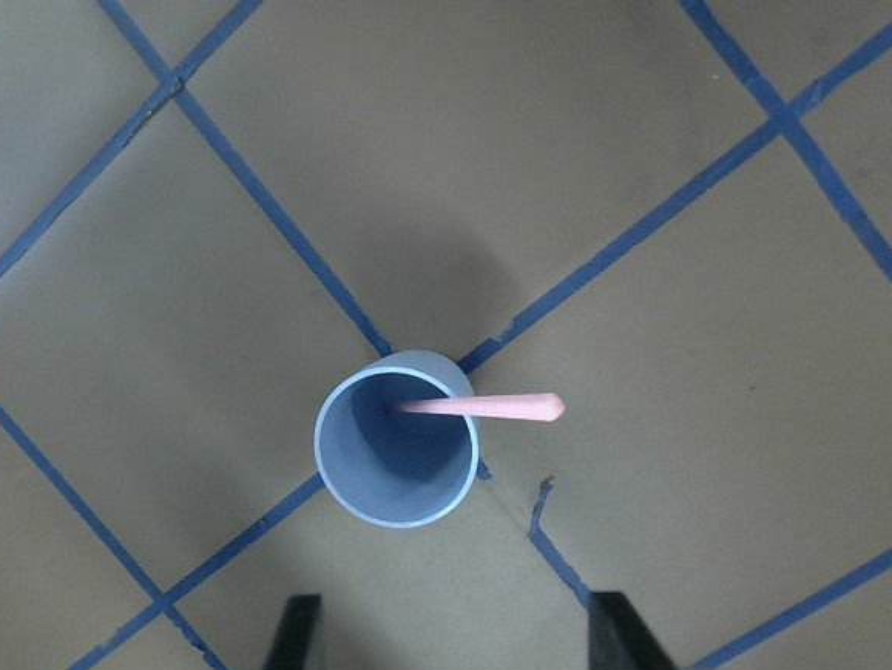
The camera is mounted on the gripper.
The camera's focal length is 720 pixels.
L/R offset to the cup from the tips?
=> 14 mm left
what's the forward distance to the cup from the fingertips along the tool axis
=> 263 mm
